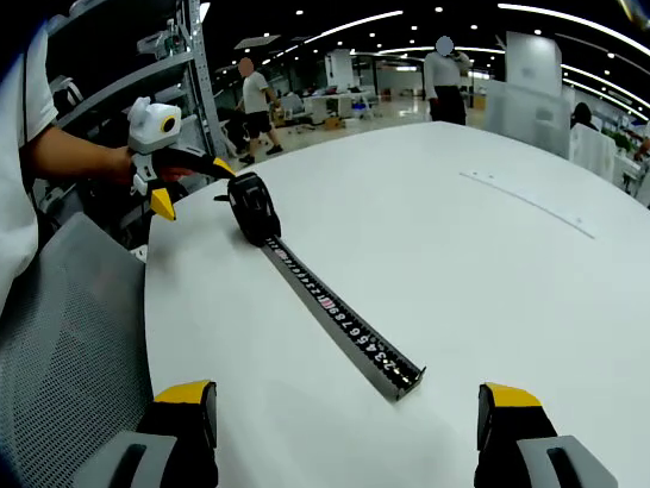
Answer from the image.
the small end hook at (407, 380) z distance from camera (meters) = 0.142
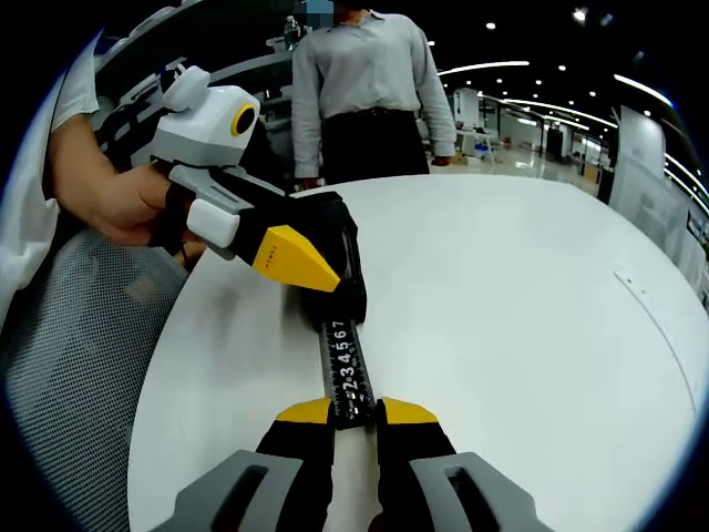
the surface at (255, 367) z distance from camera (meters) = 0.159
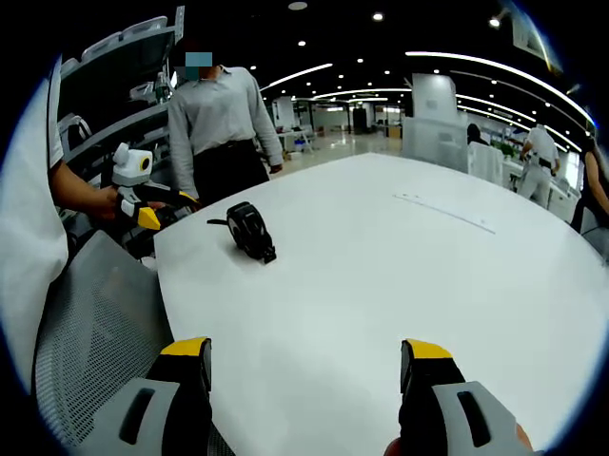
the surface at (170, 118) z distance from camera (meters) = 0.634
